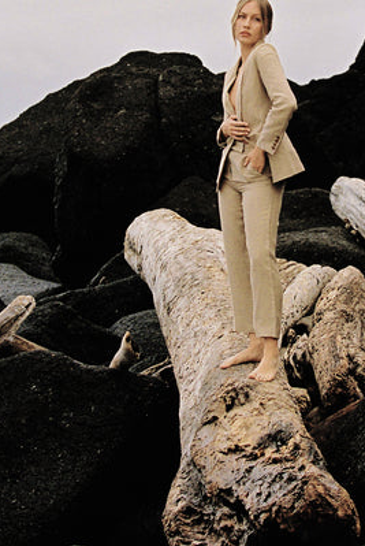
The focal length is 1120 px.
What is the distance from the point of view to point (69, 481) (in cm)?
677

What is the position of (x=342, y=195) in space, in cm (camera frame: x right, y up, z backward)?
(172, 83, -1196)

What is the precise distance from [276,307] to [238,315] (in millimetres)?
364

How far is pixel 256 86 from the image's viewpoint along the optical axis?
6335mm

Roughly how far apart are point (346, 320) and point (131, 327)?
266 cm

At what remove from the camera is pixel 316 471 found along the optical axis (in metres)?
5.33

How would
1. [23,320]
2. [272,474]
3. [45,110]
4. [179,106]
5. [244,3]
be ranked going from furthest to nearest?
[45,110]
[179,106]
[23,320]
[244,3]
[272,474]

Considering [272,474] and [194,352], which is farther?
[194,352]

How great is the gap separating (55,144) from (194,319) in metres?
10.4

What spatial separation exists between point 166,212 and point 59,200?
4212mm

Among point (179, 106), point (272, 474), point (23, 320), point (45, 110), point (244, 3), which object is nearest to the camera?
point (272, 474)

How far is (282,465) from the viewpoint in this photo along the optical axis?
17.8 feet

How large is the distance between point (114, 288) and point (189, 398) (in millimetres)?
5333

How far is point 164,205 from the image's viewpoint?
14189 mm

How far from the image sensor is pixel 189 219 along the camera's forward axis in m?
13.9

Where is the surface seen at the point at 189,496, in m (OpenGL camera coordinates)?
(0.04, -1.11, -5.76)

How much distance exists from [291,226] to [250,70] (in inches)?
274

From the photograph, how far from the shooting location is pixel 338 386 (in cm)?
761

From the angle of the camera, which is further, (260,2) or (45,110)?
(45,110)

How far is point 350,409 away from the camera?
6.92 meters

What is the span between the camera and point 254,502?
17.4 ft

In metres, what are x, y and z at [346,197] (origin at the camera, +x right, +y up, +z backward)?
(1.75, 0.80, -11.84)

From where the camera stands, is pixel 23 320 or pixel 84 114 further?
pixel 84 114
